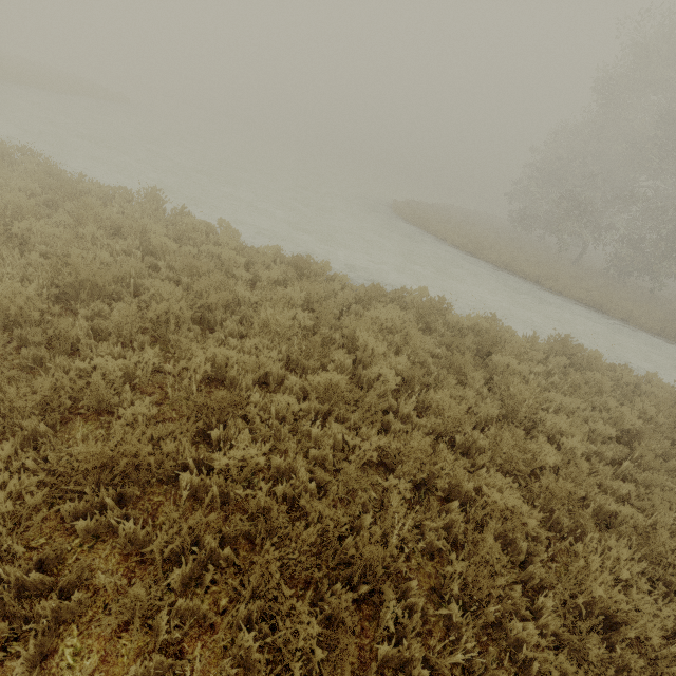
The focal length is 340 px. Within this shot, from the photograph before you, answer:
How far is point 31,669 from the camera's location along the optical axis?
2074mm

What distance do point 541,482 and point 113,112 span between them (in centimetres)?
3499

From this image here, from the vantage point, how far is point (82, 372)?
13.0 feet

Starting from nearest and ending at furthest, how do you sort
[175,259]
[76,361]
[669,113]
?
1. [76,361]
2. [175,259]
3. [669,113]

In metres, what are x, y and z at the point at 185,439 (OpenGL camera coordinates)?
(-1.55, -1.04, -3.44)

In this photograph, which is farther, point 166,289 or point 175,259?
point 175,259

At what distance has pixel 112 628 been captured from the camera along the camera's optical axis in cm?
245

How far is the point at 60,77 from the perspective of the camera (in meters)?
29.2

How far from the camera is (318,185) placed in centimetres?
2623

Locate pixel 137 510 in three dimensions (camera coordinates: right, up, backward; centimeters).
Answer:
(-187, -161, -315)

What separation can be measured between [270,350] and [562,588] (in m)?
4.51

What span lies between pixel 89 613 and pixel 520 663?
3.60m

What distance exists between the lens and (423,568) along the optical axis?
3490 millimetres

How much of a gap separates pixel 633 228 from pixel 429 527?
30322 millimetres

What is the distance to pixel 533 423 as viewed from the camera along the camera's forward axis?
5.85 meters

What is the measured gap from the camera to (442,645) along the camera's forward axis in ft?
9.03

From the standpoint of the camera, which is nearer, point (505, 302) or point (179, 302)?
point (179, 302)

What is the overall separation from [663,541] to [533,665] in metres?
2.57

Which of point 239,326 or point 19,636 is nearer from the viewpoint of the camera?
point 19,636

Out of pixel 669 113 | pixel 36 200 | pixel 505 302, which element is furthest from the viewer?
pixel 669 113

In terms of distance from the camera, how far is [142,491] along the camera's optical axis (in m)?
3.30

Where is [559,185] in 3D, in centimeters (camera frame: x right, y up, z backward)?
(1758, 1213, -2686)
